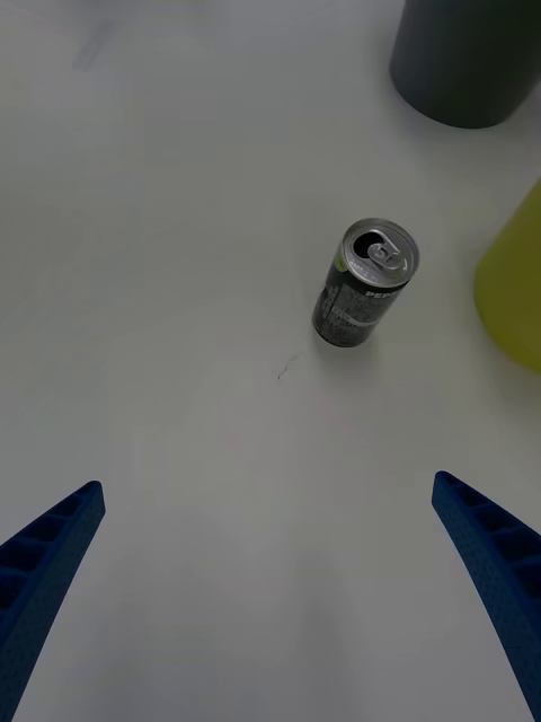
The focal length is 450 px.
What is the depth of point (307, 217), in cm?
40.7
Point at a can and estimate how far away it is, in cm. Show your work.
Location: (369, 269)
Endpoints: (331, 267), (394, 299)
Size in pixels = sqrt((394 - 331)**2 + (299 - 267)**2) = 71 px
Real size ~ 4.7 cm
Distance from the camera = focal length * real size / size in pixels = 450 * 4.7 / 71 = 29.8 cm
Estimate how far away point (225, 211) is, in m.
0.396
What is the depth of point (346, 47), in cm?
50.3
